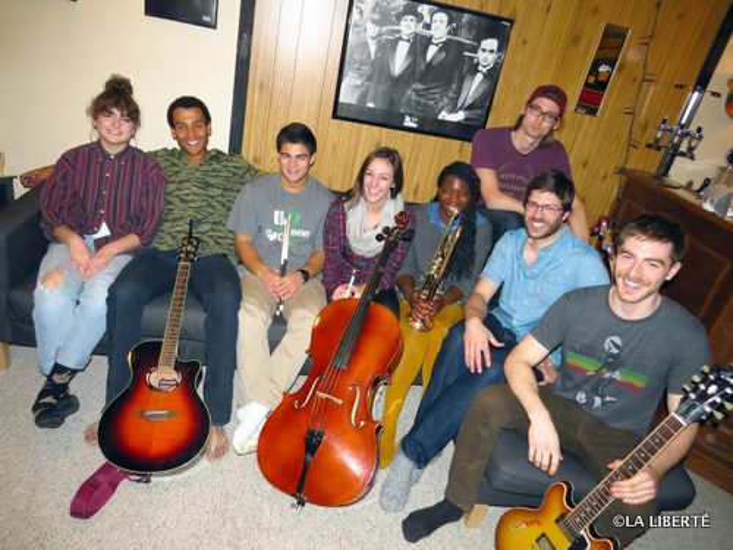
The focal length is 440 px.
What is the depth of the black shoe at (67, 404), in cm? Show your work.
Edge pixels: (67, 391), (67, 417)
True size parallel to the image plane ≈ 12.3 cm
Apparent size = 417 − 391 = 26 px
Distance = focal length × true size / apparent size = 440 × 12.3 / 26 = 208.2 cm
